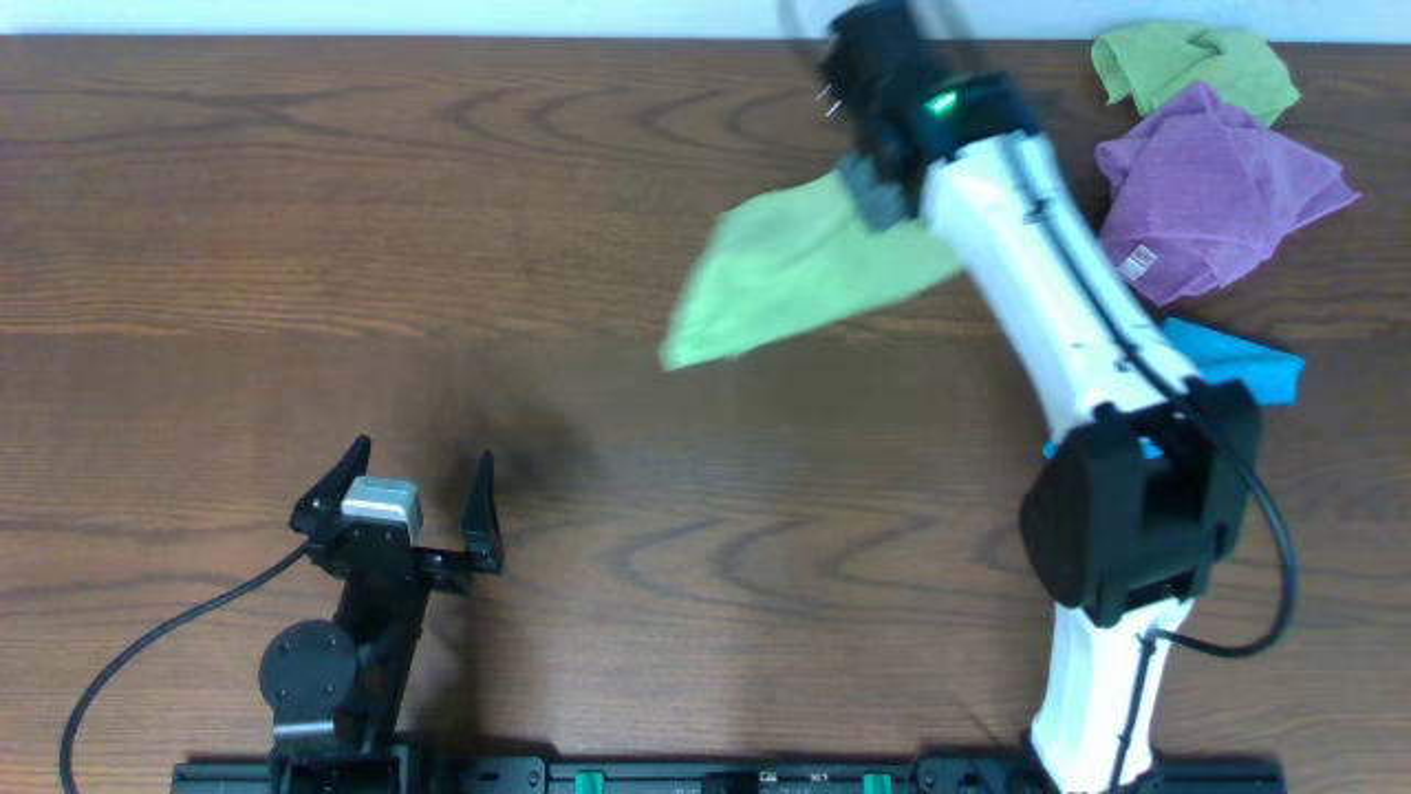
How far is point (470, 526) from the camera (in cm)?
69.0
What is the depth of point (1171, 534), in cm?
51.1
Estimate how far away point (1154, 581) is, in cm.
51.9
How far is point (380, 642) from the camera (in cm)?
66.1
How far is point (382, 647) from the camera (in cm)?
66.1
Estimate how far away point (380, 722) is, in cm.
64.8
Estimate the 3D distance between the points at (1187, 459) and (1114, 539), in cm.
7.5
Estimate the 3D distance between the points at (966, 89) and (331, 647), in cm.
48.8
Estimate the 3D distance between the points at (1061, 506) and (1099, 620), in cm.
7.4
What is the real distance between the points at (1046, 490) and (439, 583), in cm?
41.8
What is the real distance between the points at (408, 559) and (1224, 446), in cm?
49.7
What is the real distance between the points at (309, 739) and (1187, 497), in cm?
49.4
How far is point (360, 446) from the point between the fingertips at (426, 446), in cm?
4.7
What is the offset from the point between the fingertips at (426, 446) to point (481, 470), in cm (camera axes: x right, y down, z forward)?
4.5, 1.6, -2.0
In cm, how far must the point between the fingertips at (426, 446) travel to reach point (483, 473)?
5.5
